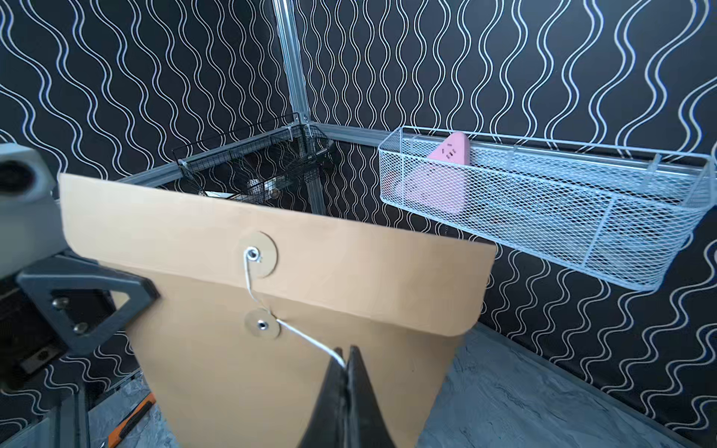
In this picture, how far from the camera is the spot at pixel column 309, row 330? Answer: 15.1 centimeters.
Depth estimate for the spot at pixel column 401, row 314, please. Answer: 12.1 centimeters.
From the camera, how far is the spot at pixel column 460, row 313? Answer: 11.5 centimeters.
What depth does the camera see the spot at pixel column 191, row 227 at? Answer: 13.5 centimeters.
